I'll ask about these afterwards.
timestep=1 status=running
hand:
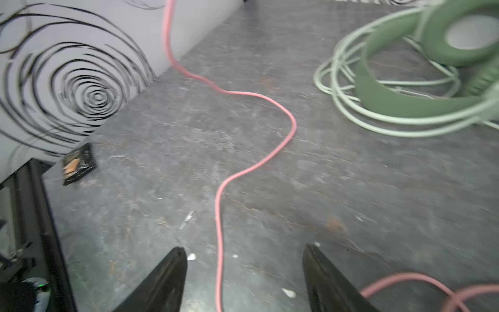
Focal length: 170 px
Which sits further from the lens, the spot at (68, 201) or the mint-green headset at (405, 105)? the spot at (68, 201)
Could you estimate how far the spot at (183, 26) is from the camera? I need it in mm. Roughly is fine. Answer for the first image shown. 496 millimetres
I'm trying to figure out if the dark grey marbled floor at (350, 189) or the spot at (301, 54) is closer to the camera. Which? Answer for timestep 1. the dark grey marbled floor at (350, 189)
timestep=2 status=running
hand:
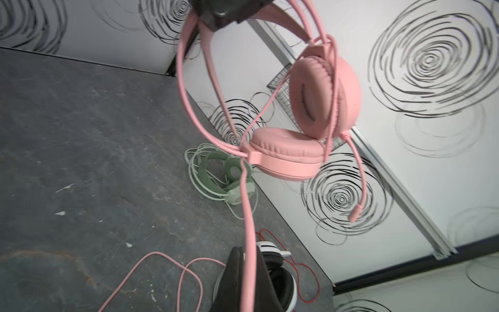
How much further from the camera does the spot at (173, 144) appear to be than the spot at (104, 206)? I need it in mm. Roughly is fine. 223 millimetres
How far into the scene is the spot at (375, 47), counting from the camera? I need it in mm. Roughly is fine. 547 millimetres
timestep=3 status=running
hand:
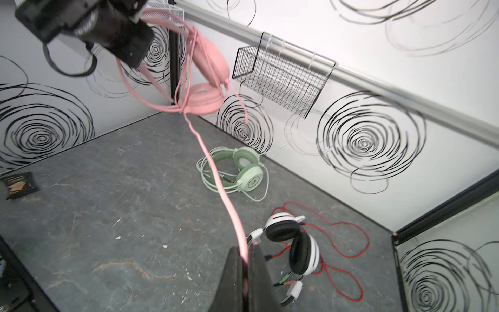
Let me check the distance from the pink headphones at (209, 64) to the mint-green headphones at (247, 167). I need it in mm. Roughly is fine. 329 millimetres
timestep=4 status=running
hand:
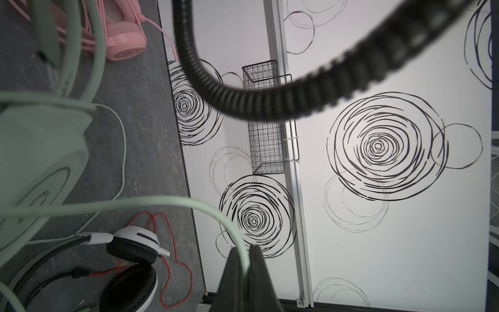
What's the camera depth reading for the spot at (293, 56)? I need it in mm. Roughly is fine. 581 millimetres
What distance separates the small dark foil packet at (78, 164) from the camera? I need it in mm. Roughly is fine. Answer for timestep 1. 323 millimetres
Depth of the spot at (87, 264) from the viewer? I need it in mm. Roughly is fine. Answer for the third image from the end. 276 millimetres
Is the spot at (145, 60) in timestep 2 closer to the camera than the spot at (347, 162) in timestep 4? no
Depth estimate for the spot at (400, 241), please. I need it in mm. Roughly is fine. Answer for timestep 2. 647 millimetres
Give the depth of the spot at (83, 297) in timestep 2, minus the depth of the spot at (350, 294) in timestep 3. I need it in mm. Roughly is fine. -231 millimetres
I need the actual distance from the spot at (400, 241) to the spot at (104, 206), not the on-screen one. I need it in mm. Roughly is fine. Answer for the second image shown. 931 millimetres
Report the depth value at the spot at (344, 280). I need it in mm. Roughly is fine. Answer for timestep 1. 67 millimetres
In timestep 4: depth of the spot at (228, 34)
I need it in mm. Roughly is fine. 632 millimetres
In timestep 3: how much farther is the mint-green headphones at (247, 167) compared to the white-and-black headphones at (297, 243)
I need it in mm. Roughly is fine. 111 millimetres
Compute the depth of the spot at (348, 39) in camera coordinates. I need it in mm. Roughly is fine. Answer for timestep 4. 533 millimetres
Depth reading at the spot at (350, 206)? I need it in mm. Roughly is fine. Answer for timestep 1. 200 millimetres
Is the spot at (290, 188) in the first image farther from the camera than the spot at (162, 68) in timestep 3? no
